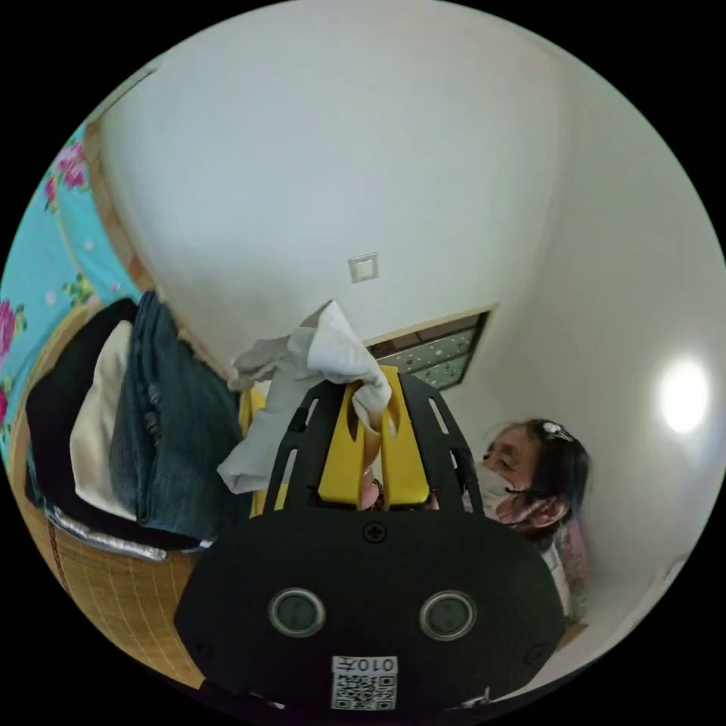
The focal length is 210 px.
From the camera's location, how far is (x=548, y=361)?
1.528 meters

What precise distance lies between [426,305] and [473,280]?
40.0 cm

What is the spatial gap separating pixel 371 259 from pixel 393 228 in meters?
0.204

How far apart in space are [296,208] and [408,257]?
2.104ft

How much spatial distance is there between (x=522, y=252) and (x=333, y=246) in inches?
53.00

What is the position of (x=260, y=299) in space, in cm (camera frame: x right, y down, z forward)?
(-58.0, -39.4, 103.1)

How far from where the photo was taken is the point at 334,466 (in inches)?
2.76

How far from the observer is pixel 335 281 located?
1.087m

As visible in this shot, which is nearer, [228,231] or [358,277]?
[228,231]

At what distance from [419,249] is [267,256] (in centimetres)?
79.8

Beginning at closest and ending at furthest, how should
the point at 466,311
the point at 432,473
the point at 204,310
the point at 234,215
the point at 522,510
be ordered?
the point at 432,473 → the point at 522,510 → the point at 234,215 → the point at 204,310 → the point at 466,311

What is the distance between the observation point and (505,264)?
1.233 metres

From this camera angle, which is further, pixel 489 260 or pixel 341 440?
pixel 489 260

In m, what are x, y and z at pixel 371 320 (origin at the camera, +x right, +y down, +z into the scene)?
(0.030, -0.342, 1.388)

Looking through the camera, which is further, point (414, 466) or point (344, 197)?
point (344, 197)

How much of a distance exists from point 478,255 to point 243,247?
1354mm

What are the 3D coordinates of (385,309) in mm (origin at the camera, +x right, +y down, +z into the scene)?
(118, -402, 1342)

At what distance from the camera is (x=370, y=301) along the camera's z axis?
125.7 centimetres

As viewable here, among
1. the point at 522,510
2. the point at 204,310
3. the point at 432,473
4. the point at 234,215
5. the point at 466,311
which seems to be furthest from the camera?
the point at 466,311

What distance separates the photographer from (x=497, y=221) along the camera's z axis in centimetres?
94.5

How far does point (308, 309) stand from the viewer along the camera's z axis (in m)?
1.187

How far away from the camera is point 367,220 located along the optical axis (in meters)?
0.853

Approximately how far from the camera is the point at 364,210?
2.661ft
